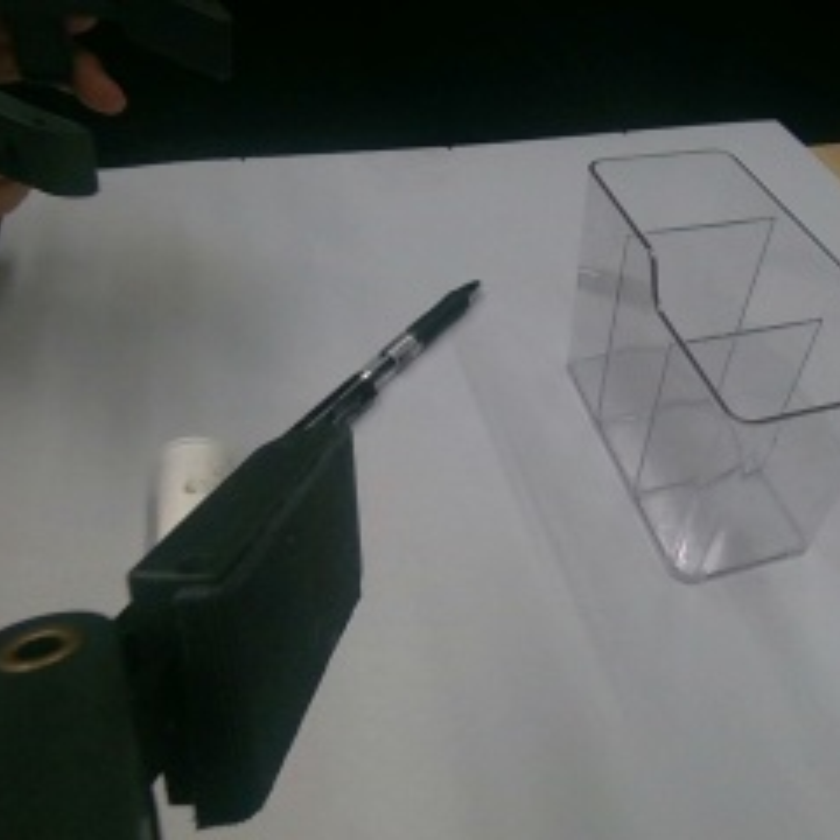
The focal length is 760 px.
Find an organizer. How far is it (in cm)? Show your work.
Position in the image: (740, 362)
Opposite edges: (582, 235), (836, 500)
Apparent size = sqrt((836 - 582)^2 + (500 - 235)^2) = 367 px
Real size ≈ 13.9 cm
Depth = focal length * real size / apparent size = 760 * 13.9 / 367 = 28.8 cm
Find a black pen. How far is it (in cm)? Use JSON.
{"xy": [351, 397], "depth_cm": 32.3}
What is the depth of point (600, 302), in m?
0.302
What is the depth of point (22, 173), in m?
0.218
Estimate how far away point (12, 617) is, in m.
0.250
